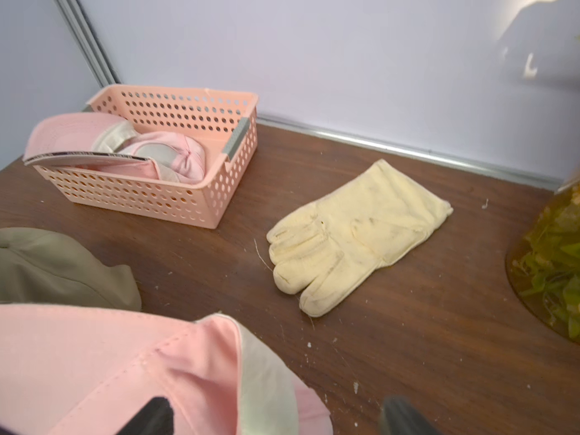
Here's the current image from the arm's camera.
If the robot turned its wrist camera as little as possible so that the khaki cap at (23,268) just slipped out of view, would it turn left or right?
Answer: right
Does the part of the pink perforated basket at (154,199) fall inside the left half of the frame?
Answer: yes
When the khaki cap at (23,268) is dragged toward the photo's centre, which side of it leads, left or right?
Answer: right
